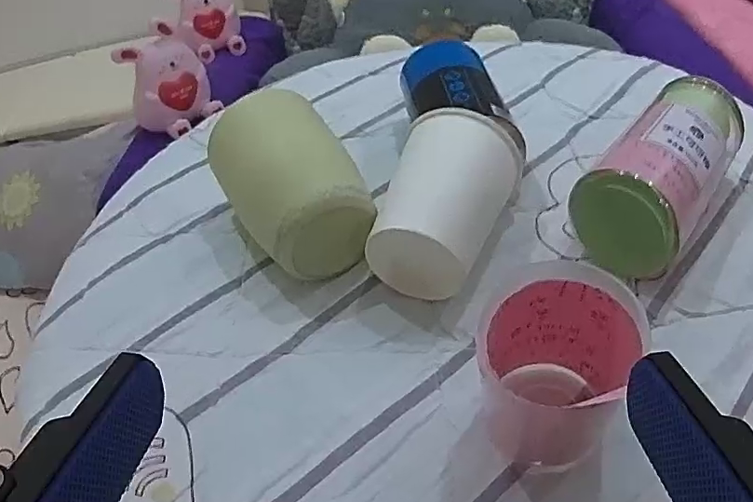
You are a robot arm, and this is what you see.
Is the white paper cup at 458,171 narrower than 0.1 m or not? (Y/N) Y
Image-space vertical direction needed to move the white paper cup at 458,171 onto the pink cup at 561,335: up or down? down
